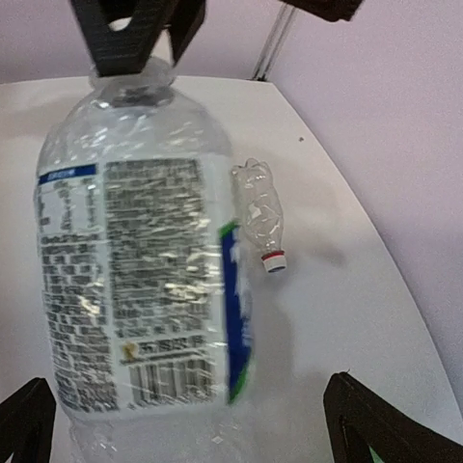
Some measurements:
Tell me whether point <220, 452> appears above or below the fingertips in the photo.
Below

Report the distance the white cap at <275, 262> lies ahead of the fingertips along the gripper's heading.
Approximately 29.8 centimeters

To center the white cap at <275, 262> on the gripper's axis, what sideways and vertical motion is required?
Right: 11.7 centimeters, down: 12.6 centimeters

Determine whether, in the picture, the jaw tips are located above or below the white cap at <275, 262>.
Below

